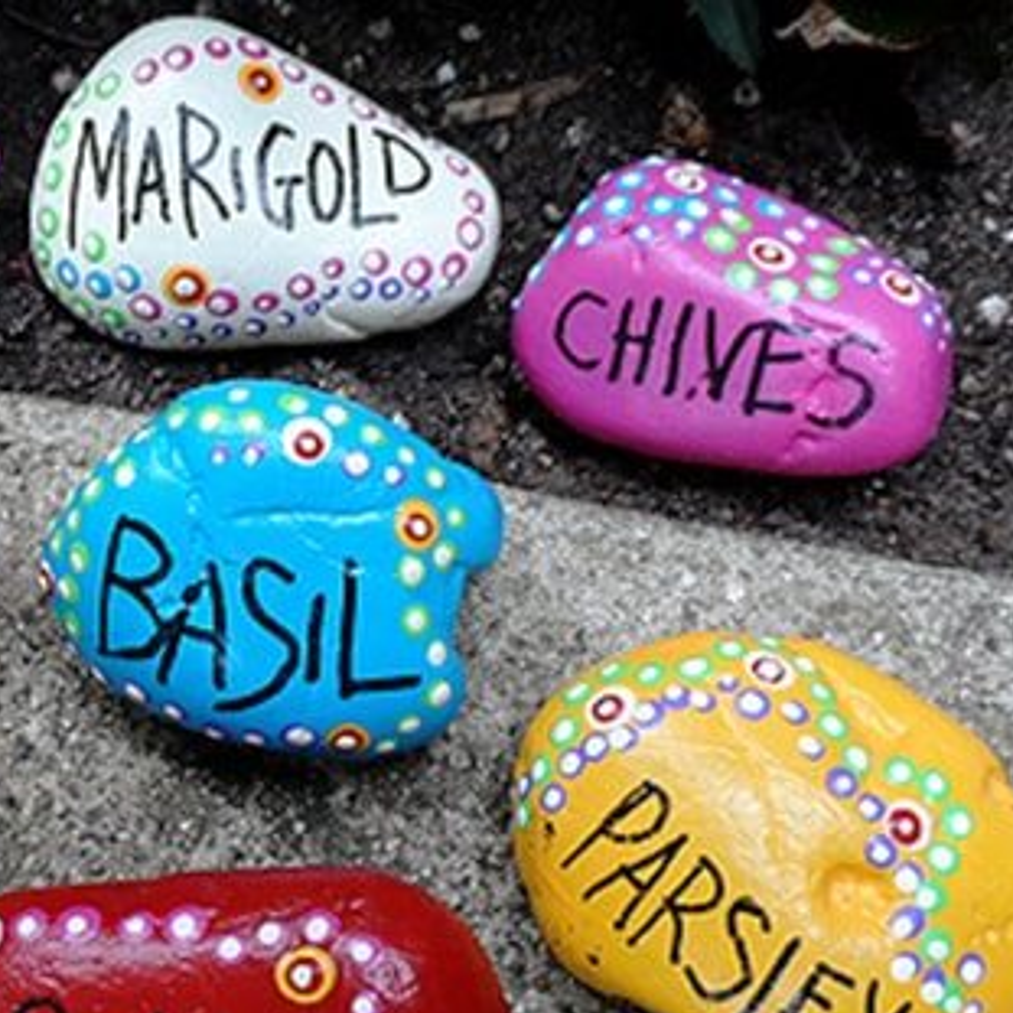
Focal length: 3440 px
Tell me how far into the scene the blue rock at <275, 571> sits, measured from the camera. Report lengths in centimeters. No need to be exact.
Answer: The blue rock at <275, 571> sits about 50 centimeters away.
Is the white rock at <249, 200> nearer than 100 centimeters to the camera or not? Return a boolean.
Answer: true
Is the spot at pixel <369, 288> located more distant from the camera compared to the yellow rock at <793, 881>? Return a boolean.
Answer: true
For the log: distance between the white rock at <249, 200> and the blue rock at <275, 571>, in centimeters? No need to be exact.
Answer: roughly 9 centimeters
